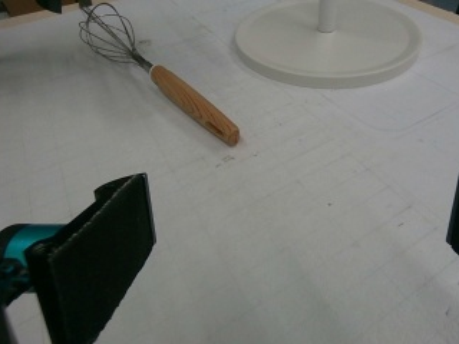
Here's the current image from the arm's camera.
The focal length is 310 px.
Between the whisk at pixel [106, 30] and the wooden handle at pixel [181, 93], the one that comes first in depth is the wooden handle.
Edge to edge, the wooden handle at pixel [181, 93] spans 1.9 cm.
